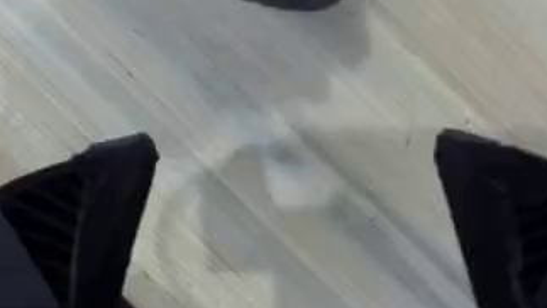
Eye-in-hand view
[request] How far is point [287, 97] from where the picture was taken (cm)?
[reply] 39.2 cm
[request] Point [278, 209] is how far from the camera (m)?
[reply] 0.400 m
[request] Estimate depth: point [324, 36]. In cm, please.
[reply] 38.7 cm
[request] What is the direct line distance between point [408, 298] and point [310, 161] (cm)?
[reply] 10.8 cm
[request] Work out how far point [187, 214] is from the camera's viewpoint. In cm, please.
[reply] 40.3 cm
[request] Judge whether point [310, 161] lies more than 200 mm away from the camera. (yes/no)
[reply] Yes
